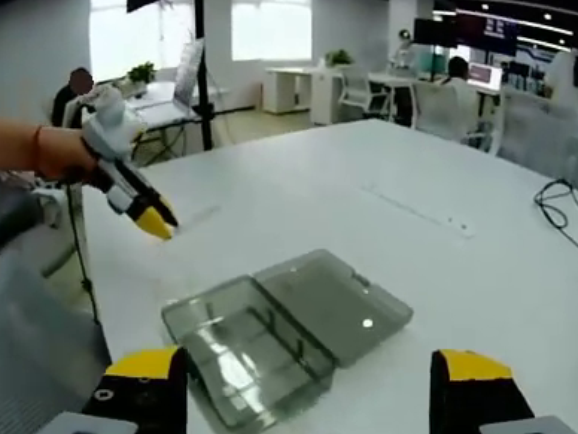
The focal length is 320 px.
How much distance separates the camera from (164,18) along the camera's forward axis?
3.815 metres

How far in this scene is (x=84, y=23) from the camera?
10.561ft

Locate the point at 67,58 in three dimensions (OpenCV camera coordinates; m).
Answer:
(-3.238, -2.237, 3.300)

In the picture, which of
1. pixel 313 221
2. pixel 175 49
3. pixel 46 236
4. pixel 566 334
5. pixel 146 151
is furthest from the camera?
pixel 175 49

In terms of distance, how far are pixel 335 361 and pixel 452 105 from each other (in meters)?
2.136

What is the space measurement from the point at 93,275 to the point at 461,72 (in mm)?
2485

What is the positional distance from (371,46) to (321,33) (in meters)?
1.354

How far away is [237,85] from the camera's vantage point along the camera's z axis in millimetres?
4846

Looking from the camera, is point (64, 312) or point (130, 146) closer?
point (64, 312)

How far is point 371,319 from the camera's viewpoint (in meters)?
0.330

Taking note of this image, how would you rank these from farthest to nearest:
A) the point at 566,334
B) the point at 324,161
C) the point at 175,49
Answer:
the point at 175,49 → the point at 324,161 → the point at 566,334

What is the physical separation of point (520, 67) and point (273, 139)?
628.4 cm

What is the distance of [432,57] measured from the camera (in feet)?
10.002

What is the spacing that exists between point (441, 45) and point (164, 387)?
397.0cm

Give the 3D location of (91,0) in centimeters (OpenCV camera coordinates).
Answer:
(-295.7, -311.1, 311.9)

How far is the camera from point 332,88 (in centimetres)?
366.7

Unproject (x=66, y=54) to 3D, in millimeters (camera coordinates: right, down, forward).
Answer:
(-3261, -2300, 3260)

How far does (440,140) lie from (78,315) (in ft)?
3.909

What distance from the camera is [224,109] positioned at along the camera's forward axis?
15.935 feet

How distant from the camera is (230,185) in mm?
707

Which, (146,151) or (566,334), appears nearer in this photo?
(566,334)

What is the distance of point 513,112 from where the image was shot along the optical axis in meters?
1.342

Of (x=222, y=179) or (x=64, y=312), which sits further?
(x=222, y=179)
